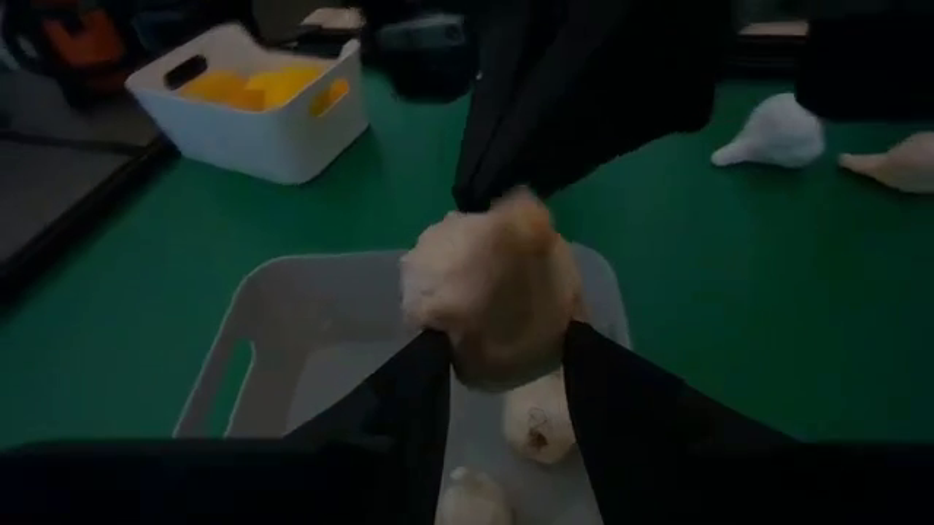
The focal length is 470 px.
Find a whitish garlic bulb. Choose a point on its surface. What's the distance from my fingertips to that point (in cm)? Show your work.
Where the fingertips would meet: pixel (514, 348), depth ≈ 11.0 cm
Whitish garlic bulb: pixel (780, 139), depth ≈ 35.4 cm
Forward = object depth - fingertip depth = 35.4 - 11.0 = 24.4 cm
Right of the fingertips ≈ 22.4 cm
Down from the fingertips ≈ -11.5 cm
Straight-line distance = √(forward² + right² + down²) = √(24.4² + 22.4² + (-11.5)²) = 35.1 cm
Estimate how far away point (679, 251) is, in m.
0.346
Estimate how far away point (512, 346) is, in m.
0.109
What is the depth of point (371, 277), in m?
0.295
